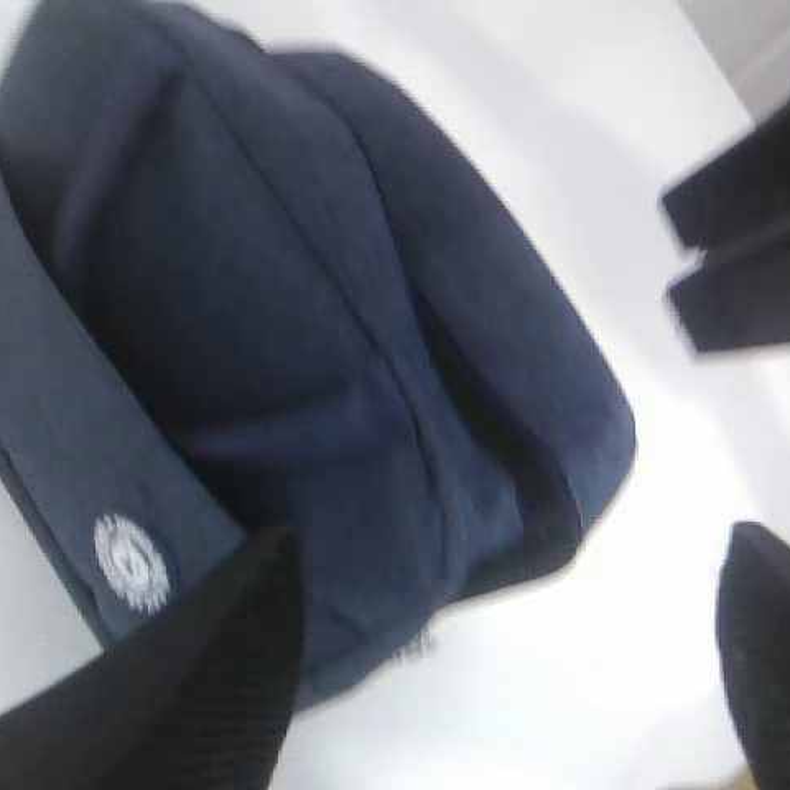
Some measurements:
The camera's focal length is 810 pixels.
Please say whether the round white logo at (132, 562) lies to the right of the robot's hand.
No.
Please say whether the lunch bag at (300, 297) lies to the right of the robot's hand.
No.
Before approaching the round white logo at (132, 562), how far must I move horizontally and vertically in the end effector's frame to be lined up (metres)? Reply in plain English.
The in-plane displacement from the gripper axis to the round white logo at (132, 562) amounts to 0.121 m left and 0.080 m down.
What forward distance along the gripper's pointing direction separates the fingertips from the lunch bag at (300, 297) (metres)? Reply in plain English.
Ignoring sideways offset, the lunch bag at (300, 297) is ahead of the fingertips along the approach axis by 0.096 m.
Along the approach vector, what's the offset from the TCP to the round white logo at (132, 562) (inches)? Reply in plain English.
Projected onto the approach axis, the distance from the fingertips to the round white logo at (132, 562) comes to 4.8 in.
